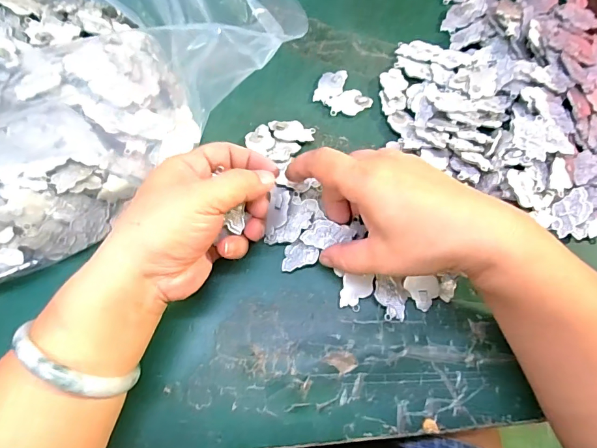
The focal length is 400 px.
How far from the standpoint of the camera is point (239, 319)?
27.9 centimetres

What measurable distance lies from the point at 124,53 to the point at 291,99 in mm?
134

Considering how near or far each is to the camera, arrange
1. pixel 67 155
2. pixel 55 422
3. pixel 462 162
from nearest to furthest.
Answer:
1. pixel 55 422
2. pixel 67 155
3. pixel 462 162

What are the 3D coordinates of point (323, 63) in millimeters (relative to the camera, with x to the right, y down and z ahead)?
(22, -143, 358)

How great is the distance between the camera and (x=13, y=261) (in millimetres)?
270

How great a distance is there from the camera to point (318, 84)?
34.6 cm

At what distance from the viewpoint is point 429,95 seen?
0.333 meters

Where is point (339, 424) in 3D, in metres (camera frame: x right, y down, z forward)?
(0.026, 0.128, 0.257)

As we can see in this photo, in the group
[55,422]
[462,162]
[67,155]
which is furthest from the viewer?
[462,162]

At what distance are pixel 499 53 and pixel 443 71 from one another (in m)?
0.053

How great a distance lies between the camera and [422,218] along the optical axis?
0.713ft

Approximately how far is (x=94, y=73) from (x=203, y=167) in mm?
117

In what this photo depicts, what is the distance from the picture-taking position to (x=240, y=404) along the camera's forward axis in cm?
25.9

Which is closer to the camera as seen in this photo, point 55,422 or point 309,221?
point 55,422

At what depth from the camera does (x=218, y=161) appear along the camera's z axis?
26.0 cm

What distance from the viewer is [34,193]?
0.269 metres

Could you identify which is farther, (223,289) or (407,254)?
(223,289)

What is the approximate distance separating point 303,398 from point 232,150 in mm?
169

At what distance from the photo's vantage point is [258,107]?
0.338m

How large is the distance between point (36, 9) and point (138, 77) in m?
0.108

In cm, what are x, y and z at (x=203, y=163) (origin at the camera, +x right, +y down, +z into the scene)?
(-6.0, -3.8, 25.4)

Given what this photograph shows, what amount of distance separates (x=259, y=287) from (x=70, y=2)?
0.913ft

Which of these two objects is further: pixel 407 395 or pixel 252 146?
pixel 252 146
